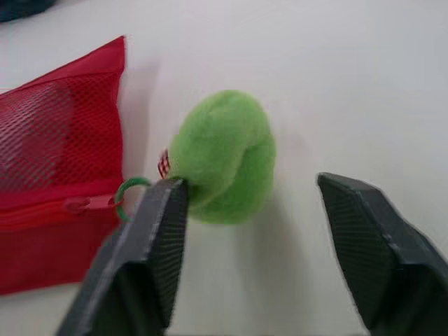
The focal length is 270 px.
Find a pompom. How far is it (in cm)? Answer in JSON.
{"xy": [222, 157], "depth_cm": 9.8}
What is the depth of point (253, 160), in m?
0.12
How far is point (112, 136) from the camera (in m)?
0.18
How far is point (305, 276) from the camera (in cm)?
10.5
